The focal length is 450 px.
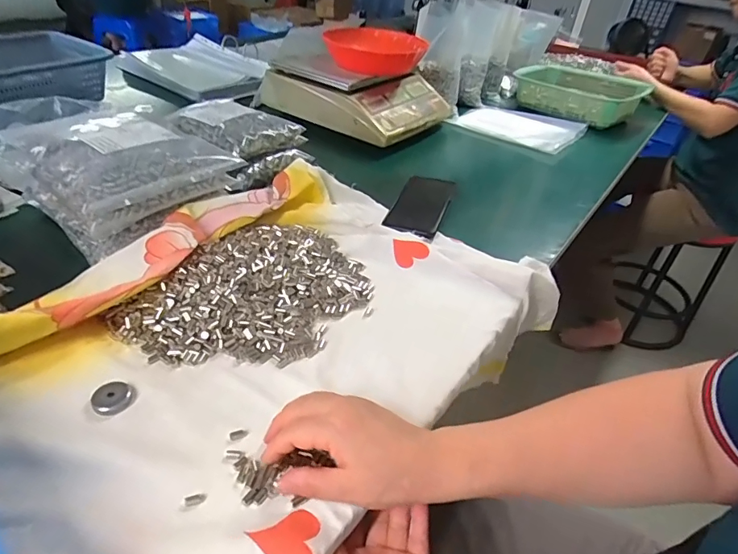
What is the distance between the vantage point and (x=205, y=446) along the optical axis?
35.7 cm

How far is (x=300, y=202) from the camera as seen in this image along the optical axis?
64.3 centimetres

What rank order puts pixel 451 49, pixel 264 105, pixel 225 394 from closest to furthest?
pixel 225 394 < pixel 264 105 < pixel 451 49

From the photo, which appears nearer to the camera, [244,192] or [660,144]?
[244,192]

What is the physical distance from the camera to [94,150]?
50.4 cm

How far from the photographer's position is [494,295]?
0.54m

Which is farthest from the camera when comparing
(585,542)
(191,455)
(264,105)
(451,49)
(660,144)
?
(660,144)

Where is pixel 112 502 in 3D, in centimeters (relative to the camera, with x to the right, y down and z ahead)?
(-17.7, 15.6, 31.3)

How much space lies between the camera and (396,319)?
502 millimetres

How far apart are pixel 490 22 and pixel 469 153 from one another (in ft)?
1.27

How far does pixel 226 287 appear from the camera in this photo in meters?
0.48

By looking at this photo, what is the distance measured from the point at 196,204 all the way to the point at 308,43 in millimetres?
556

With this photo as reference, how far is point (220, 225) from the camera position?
22.26 inches

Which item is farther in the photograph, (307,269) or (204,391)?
(307,269)

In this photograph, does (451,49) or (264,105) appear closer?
(264,105)

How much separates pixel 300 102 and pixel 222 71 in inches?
12.89

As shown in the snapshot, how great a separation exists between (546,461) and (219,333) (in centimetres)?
30.7

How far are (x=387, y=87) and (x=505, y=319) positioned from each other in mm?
591

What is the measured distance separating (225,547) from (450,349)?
10.67 inches

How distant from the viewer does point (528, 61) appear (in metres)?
1.26

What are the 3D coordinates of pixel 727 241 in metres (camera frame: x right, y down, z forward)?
(1.053, -0.103, 1.335)

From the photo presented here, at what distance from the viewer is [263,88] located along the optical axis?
94.2cm

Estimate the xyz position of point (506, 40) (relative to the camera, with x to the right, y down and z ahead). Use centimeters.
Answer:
(35.6, -61.2, 117.5)
